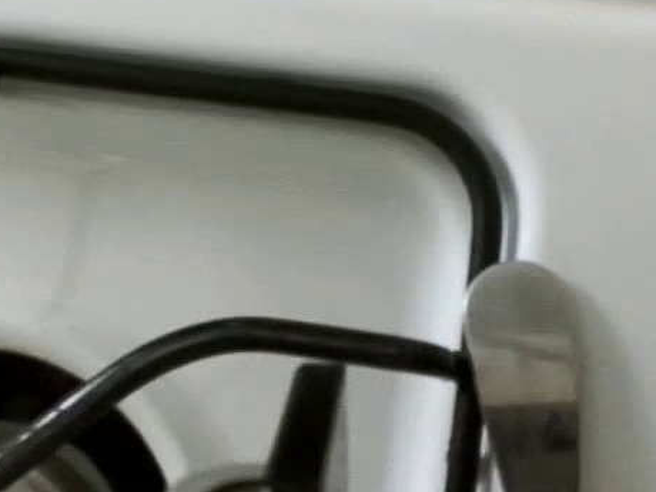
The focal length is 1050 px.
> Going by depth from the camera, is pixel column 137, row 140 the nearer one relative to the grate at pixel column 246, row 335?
no
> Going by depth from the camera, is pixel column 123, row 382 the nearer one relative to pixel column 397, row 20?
yes
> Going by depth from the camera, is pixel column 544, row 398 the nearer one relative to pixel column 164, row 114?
yes
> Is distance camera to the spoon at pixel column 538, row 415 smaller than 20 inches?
yes
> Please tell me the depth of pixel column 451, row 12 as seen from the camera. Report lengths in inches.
~9.0 inches
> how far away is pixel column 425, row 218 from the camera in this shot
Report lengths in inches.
~9.2 inches
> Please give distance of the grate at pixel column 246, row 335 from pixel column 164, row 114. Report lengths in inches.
~2.8 inches
